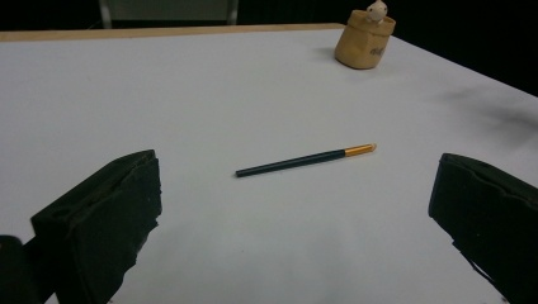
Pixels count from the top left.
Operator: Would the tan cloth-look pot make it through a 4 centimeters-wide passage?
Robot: no
